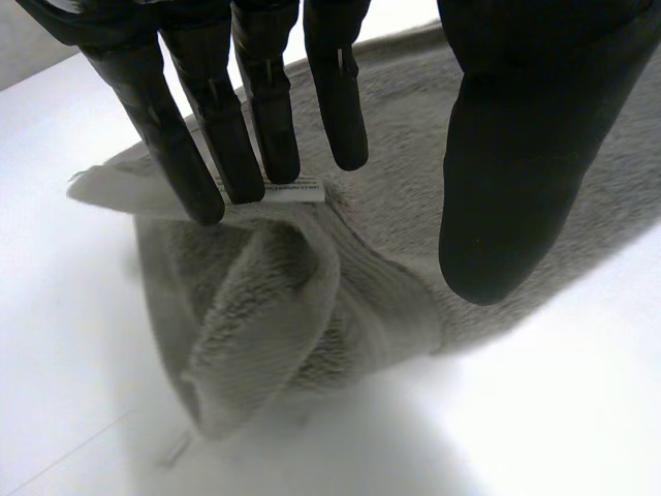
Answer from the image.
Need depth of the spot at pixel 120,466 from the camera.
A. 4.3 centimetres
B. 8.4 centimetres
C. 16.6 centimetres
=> C
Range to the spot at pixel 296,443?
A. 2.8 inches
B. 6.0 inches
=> B
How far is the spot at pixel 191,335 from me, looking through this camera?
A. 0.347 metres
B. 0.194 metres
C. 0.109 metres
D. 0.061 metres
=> B
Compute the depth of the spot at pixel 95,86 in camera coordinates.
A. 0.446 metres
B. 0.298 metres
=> A
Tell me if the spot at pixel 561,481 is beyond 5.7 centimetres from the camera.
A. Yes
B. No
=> A
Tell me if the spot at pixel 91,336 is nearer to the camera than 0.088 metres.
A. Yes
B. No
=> B
